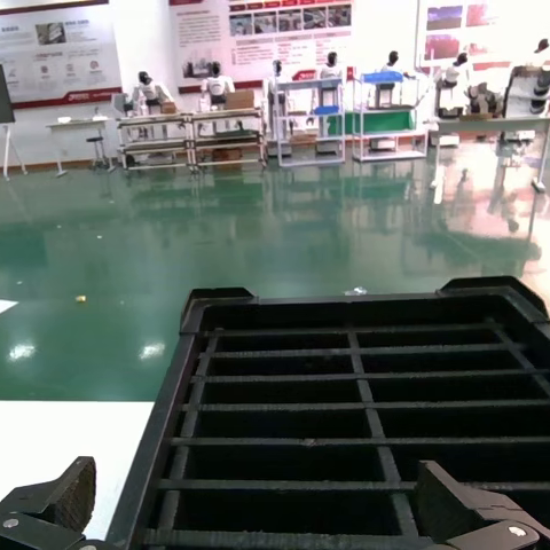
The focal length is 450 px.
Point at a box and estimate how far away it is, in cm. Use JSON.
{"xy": [242, 97], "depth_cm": 573.1}
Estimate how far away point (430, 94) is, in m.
5.525
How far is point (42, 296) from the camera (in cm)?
275.8
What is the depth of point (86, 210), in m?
4.566
